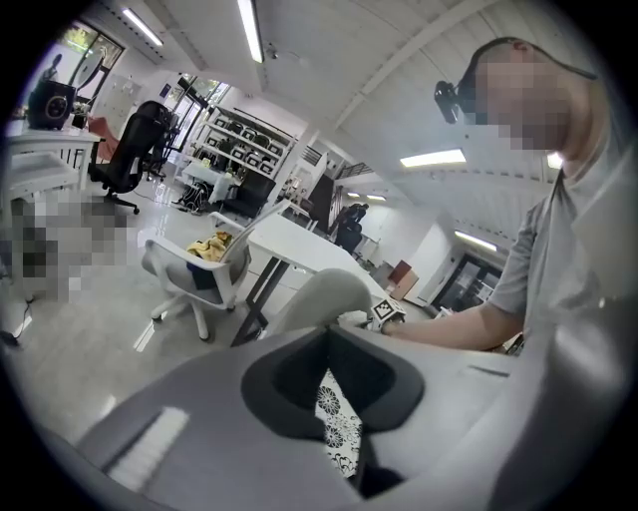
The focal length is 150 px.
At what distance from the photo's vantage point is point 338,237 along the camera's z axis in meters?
2.732

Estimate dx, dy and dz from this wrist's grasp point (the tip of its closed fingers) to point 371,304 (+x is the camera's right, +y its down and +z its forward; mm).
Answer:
(184, 147, 450)

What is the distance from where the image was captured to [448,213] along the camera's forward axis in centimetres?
343.4

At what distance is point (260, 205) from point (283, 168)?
1505 millimetres

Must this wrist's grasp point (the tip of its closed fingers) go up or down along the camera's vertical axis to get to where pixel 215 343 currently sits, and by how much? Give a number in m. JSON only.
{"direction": "down", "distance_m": 0.509}

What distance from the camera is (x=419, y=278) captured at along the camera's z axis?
385.3 cm

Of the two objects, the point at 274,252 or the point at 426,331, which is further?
the point at 274,252

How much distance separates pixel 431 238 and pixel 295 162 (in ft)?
13.231

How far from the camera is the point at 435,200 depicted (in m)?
3.341

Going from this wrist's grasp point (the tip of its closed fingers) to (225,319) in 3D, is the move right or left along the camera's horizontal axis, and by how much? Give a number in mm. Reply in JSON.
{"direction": "left", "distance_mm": 713}

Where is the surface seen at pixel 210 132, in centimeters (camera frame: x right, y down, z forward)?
(-251.7, -274.9, 233.9)

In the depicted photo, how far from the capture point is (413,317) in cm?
323.0

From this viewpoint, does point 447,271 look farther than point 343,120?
Yes

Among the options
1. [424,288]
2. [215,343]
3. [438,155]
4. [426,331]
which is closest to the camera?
[426,331]

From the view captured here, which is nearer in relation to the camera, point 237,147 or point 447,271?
point 237,147

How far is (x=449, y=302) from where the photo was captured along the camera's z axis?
4297 millimetres

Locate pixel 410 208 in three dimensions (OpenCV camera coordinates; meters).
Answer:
(2.787, -1.470, 4.281)

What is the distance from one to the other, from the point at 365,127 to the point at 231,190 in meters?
2.767

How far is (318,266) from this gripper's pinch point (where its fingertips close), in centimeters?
45.3

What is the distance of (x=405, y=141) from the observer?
7.118ft

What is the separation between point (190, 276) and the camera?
1.761 ft

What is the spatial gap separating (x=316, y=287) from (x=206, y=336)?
32.02 inches

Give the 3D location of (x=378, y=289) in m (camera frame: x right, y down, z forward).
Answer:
(0.301, 0.194, 0.773)

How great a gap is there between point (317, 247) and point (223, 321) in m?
0.858

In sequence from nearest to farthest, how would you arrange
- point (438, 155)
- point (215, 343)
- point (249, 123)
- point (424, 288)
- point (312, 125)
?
1. point (215, 343)
2. point (438, 155)
3. point (249, 123)
4. point (312, 125)
5. point (424, 288)

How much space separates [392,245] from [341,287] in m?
4.472

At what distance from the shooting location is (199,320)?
2.236ft
